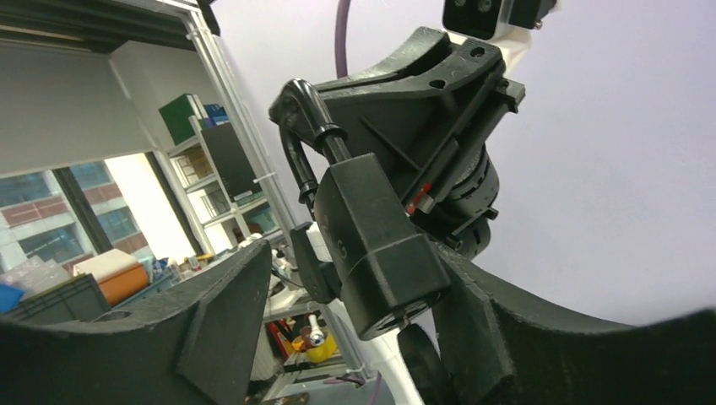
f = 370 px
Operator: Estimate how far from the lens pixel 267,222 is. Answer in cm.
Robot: 313.1 centimeters.
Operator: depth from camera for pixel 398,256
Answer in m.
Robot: 0.099 meters.
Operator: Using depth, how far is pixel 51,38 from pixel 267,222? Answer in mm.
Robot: 2132 millimeters.
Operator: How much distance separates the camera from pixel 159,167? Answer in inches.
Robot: 125.2 inches.
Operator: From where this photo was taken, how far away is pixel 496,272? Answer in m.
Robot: 0.730 meters.
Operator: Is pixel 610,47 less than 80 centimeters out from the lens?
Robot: Yep.
